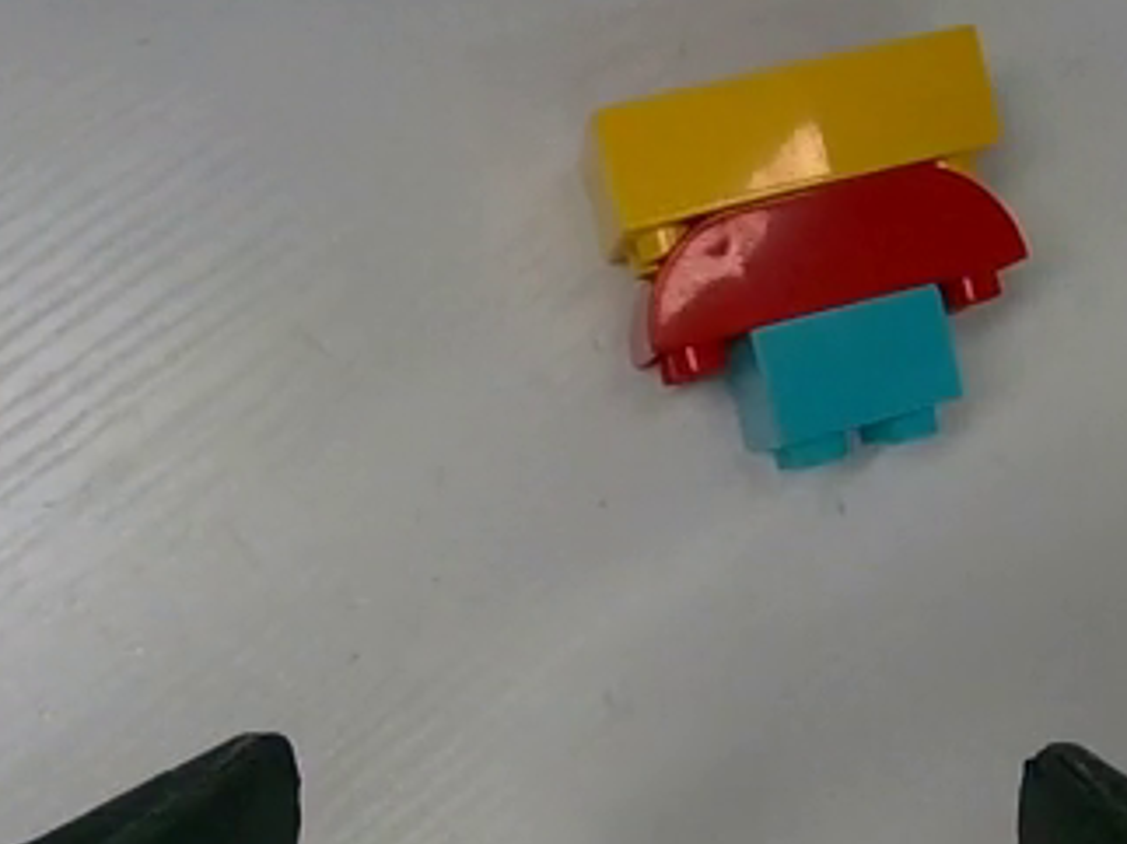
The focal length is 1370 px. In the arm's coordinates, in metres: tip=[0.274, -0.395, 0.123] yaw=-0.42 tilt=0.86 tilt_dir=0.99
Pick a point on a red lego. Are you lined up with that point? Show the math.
Red lego: pixel (862, 239)
Where the gripper would land if lowered vertically: (565, 687)
Offset right in the picture ≈ 0.043 m
Offset up in the picture ≈ 0.073 m
Picture right, in the arm's axes = (cos(yaw), sin(yaw)) = (cos(-0.42), sin(-0.42)) = (0.913, -0.408)
Picture up, in the arm's axes = (-sin(yaw), cos(yaw)) = (0.408, 0.913)
Move = offset right · picture right + offset up · picture up = 0.043 · (0.913, -0.408) + 0.073 · (0.408, 0.913) = (0.069, 0.049) m
Target = tip + move = (0.274, -0.395) + (0.069, 0.049) = (0.343, -0.346) m
Length of the move = √(0.069² + 0.049²) = 0.085 m
Lined up (within 0.02 m)? 0.085 ≥ 0.02, so no
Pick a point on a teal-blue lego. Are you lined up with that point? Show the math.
Teal-blue lego: pixel (869, 365)
Where the gripper would land if lowered vertically: (565, 687)
Offset right in the picture ≈ 0.045 m
Offset up in the picture ≈ 0.054 m
Picture right, in the arm's axes = (cos(yaw), sin(yaw)) = (cos(-0.42), sin(-0.42)) = (0.913, -0.408)
Picture up, in the arm's axes = (-sin(yaw), cos(yaw)) = (0.408, 0.913)
Move = offset right · picture right + offset up · picture up = 0.045 · (0.913, -0.408) + 0.054 · (0.408, 0.913) = (0.063, 0.031) m
Target = tip + move = (0.274, -0.395) + (0.063, 0.031) = (0.337, -0.364) m
Length of the move = √(0.063² + 0.031²) = 0.070 m
Lined up (within 0.02 m)? 0.070 ≥ 0.02, so no
